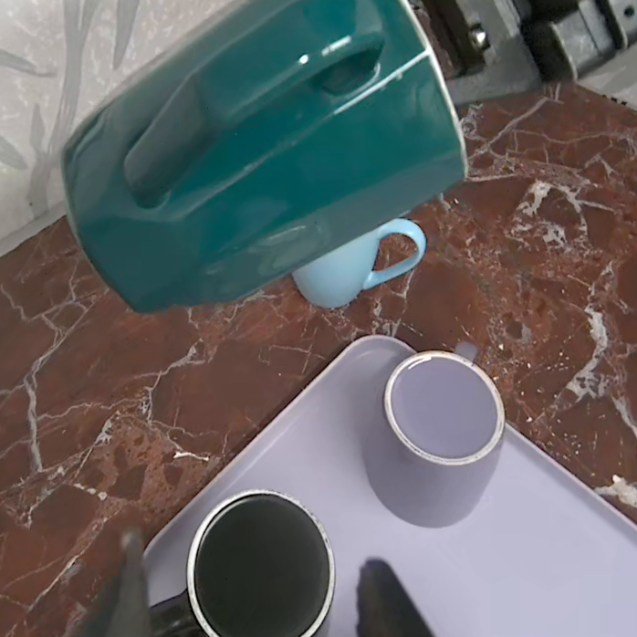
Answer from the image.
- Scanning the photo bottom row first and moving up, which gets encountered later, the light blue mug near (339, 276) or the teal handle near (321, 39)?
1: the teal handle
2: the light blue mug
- 1
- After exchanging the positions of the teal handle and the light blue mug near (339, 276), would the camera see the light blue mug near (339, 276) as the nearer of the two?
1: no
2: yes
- 2
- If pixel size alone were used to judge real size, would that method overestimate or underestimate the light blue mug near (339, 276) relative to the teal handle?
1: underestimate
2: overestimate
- 1
